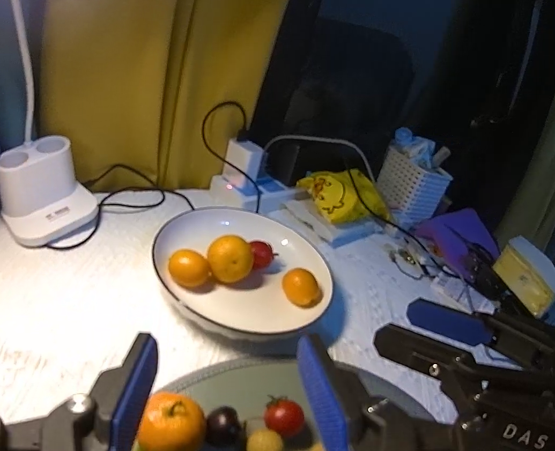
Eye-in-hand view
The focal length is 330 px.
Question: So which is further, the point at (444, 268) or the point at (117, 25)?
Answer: the point at (444, 268)

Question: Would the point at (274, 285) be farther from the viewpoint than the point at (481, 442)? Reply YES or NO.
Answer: YES

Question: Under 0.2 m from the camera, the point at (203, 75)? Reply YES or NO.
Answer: NO

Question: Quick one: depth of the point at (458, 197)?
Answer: 1.039 m

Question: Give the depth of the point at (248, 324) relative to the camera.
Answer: 0.274 m

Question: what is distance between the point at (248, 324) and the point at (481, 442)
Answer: 0.232 m

